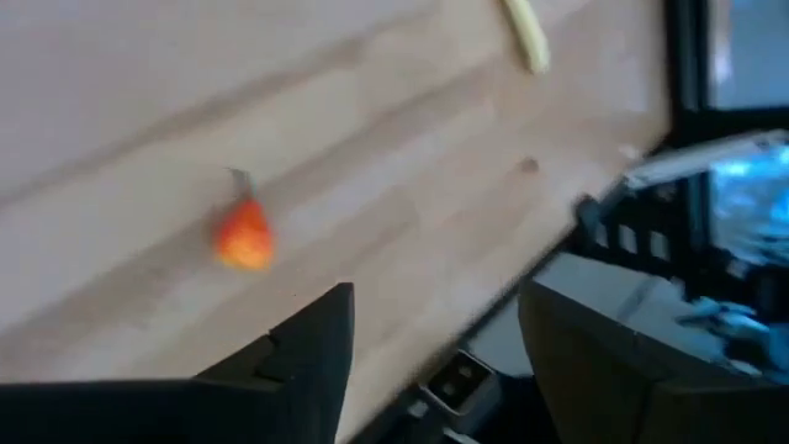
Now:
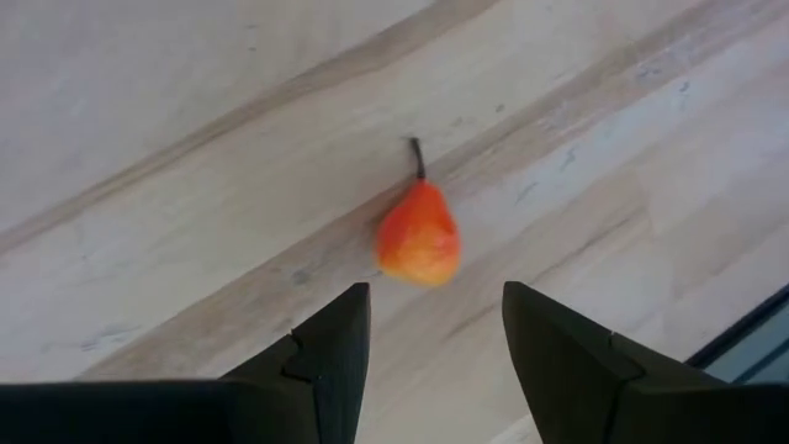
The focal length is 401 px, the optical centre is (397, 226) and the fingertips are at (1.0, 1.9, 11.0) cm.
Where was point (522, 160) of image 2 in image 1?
[321, 186]
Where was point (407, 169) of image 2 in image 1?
[234, 191]
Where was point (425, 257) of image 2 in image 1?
[246, 248]
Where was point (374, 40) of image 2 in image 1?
[201, 108]
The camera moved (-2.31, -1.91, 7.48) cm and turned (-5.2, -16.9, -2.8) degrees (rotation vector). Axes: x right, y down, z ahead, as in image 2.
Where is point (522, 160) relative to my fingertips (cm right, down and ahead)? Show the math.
Match in image 1: (321, 186)
Lens distortion: small
Without the rotation = (321, 186) rotated by (5.2, 16.9, 2.8) degrees = (443, 148)
Shift in x = 443 − 522 = -79 px
Pixels from centre = 443 − 397 = 46 px
Depth = (focal length × move right − pixels from centre × move ahead) ÷ shift = (401 × (-2.31) − 46 × 7.48) ÷ (-79) = (-926.31 − 344.08) ÷ (-79) = -1270.39 ÷ (-79) = 16.1 cm
Right of the camera = (x − centre x) × depth ÷ focal length = (522 − 397) × 16.1 ÷ 401 = 5.0 cm
Down from the camera = (y − centre y) × depth ÷ focal length = (160 − 226) × 16.1 ÷ 401 = -2.6 cm
From the fingertips = (right, down, depth) − fingertips = (5.0, -2.6, 16.1) − (1.0, 1.9, 11.0) = (4.0, -4.5, 5.1) cm
If I closed now, would that point be between the fingertips? no
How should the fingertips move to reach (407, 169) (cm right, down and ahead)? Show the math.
Match in image 1: (234, 191)
Lens distortion: small
Without the rotation = (234, 191) rotated by (5.2, 16.9, 2.8) degrees = (362, 153)
Shift in x = 362 − 407 = -45 px
Pixels from centre = 362 − 397 = -35 px
Depth = (focal length × move right − pixels from centre × move ahead) ÷ shift = (401 × (-2.31) − (-35) × 7.48) ÷ (-45) = (-926.31 − (-261.8)) ÷ (-45) = -664.51 ÷ (-45) = 14.8 cm
Right of the camera = (x − centre x) × depth ÷ focal length = (407 − 397) × 14.8 ÷ 401 = 0.4 cm
Down from the camera = (y − centre y) × depth ÷ focal length = (169 − 226) × 14.8 ÷ 401 = -2.1 cm
From the fingertips = (right, down, depth) − fingertips = (0.4, -2.1, 14.8) − (1.0, 1.9, 11.0) = (-0.6, -4.0, 3.8) cm
If I closed now, would that point be between the fingertips? no
